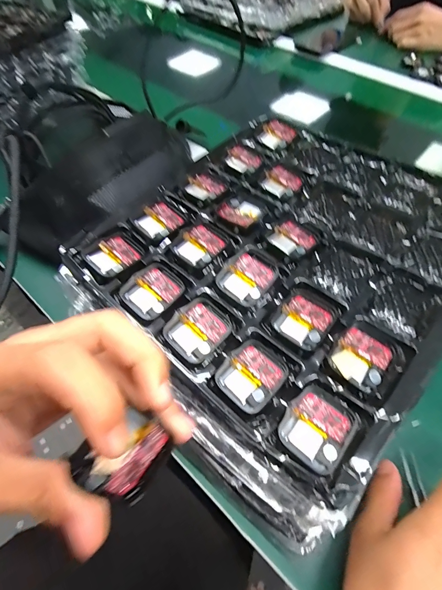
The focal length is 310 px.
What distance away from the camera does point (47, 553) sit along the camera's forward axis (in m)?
0.339

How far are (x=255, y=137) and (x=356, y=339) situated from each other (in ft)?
0.805

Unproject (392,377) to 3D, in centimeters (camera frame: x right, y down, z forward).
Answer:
(11.0, 5.3, 20.0)

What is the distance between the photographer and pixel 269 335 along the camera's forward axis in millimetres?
221

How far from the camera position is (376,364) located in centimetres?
20.5

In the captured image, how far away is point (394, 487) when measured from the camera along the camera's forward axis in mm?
244

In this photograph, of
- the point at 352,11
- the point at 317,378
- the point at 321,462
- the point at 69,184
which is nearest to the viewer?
the point at 321,462

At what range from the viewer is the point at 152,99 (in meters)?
0.691

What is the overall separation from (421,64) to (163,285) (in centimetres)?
77.8

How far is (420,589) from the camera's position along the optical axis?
0.596 ft

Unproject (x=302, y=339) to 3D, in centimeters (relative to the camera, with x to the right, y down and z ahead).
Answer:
(5.8, 3.1, 22.1)

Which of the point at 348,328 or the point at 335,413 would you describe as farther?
the point at 348,328

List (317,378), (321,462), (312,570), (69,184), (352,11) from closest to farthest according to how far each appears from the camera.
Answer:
(321,462), (317,378), (312,570), (69,184), (352,11)

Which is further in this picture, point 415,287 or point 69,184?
point 69,184

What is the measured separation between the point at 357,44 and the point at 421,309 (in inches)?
31.74

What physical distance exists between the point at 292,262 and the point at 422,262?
10.5 centimetres

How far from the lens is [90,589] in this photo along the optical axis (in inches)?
12.84

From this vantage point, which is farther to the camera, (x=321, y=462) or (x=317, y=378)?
(x=317, y=378)

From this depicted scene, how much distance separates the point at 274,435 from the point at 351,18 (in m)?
1.037

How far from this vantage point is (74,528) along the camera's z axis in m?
0.117

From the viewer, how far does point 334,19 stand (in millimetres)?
819

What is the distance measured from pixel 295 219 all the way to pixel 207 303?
4.59 inches

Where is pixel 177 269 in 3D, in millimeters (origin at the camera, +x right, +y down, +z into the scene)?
(-35, -21, 254)
